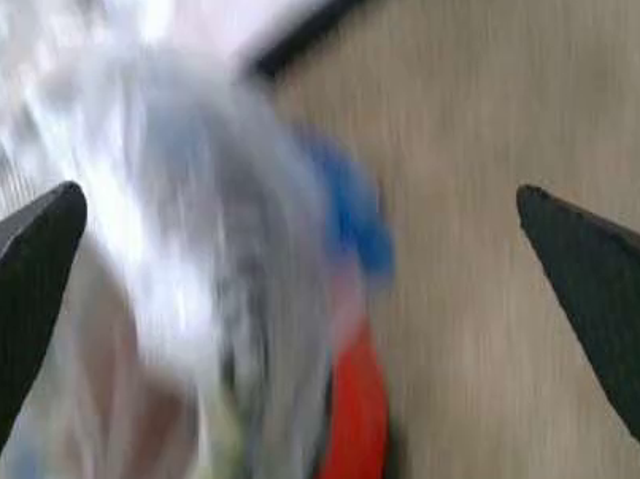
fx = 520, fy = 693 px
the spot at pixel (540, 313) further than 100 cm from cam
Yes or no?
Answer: no
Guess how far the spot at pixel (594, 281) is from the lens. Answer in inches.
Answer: 4.1 in
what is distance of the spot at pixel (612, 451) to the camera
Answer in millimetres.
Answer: 396 mm
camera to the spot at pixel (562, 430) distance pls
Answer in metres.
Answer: 0.407 m
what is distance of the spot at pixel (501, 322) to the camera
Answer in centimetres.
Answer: 43.9 cm
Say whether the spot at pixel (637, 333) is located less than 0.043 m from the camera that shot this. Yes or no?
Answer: no
